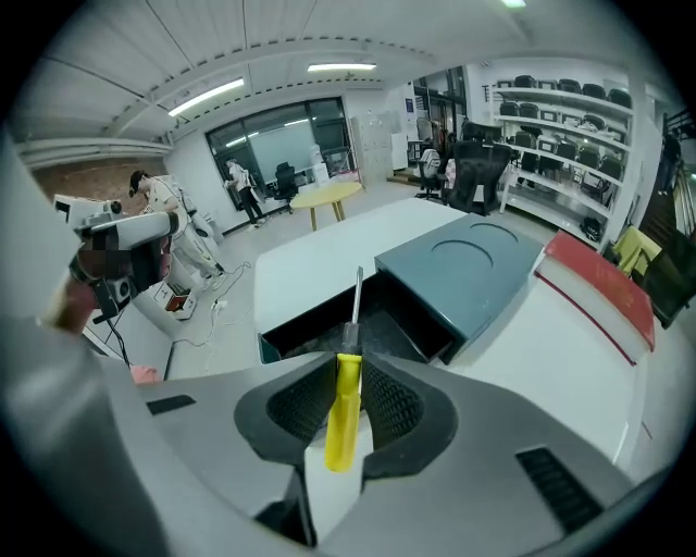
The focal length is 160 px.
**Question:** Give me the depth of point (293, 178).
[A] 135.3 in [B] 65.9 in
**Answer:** [A] 135.3 in

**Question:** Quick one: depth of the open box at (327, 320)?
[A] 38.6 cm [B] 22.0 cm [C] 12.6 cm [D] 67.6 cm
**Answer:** [B] 22.0 cm

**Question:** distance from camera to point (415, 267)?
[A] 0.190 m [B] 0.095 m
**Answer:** [A] 0.190 m

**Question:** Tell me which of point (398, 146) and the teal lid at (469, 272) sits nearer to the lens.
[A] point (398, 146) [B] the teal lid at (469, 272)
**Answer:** [B] the teal lid at (469, 272)

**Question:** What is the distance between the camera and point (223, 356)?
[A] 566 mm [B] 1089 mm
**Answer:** [B] 1089 mm

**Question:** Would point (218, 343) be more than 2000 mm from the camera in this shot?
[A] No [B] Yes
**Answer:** [A] No

